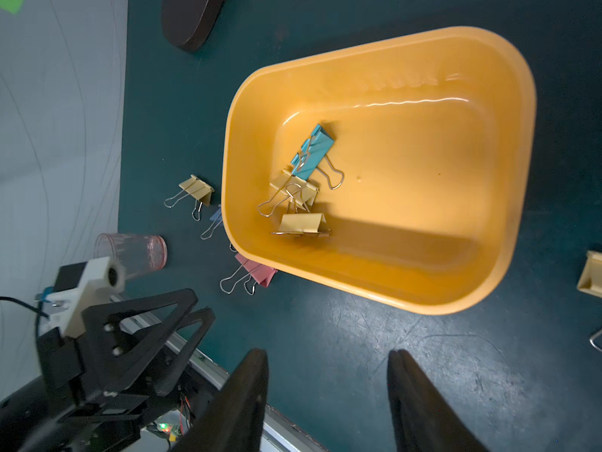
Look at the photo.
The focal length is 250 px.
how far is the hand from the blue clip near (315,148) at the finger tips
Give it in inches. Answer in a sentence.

The gap from the gripper tips to the blue clip near (315,148) is around 7.9in.

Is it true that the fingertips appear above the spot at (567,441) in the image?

Yes.

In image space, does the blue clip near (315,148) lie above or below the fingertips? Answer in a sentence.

The blue clip near (315,148) appears above the fingertips in the picture.

